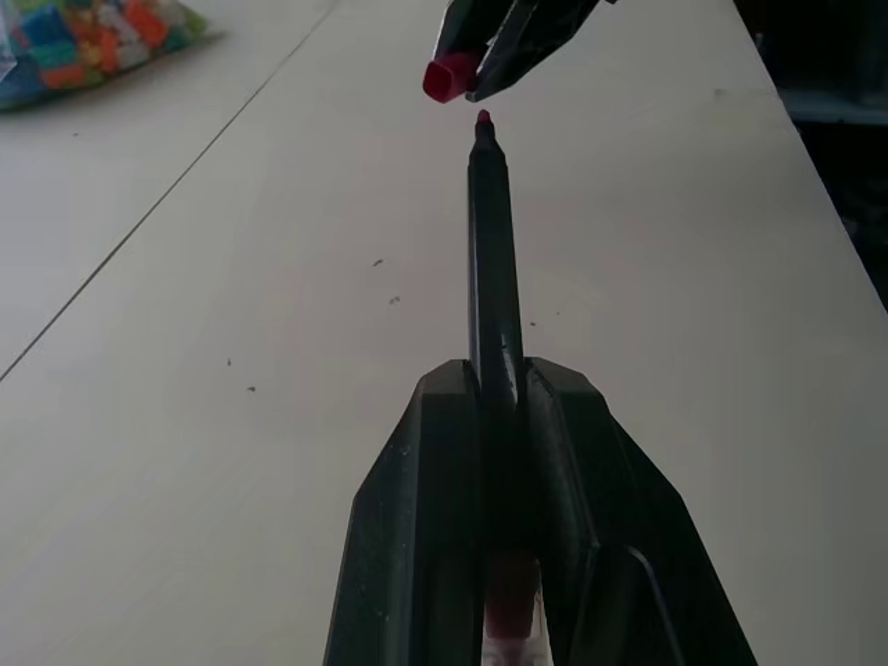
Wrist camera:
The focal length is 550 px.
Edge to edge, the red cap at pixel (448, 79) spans 1.4 centimeters.
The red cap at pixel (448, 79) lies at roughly 15.0 centimeters from the camera.
